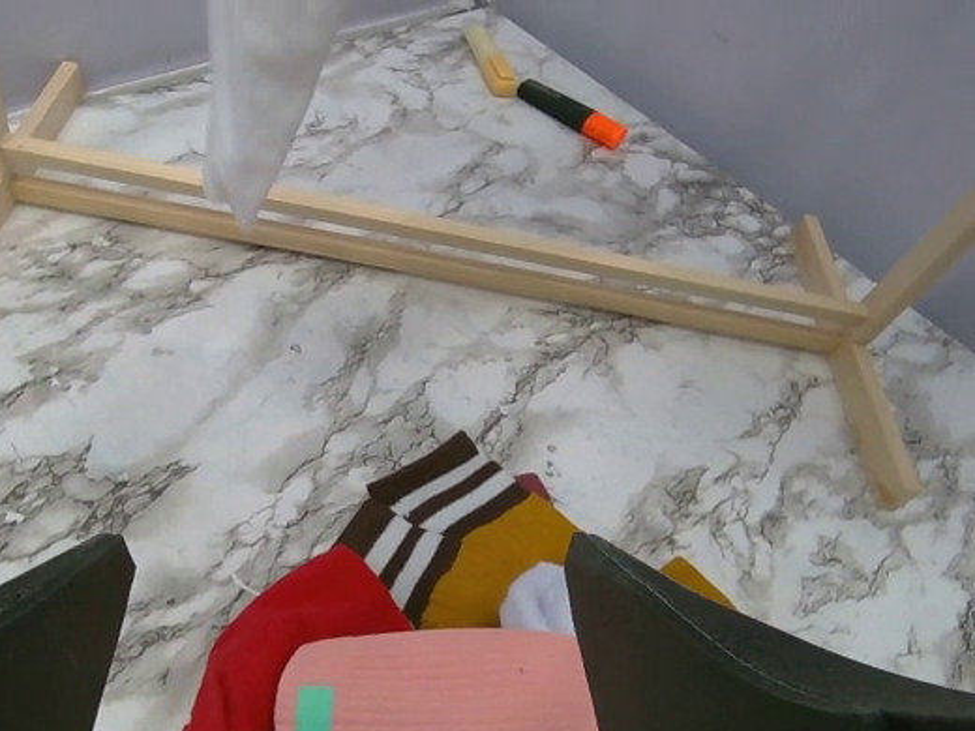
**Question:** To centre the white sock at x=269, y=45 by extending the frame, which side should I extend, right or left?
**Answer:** left

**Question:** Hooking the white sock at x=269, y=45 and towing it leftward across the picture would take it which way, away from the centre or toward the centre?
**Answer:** away from the centre

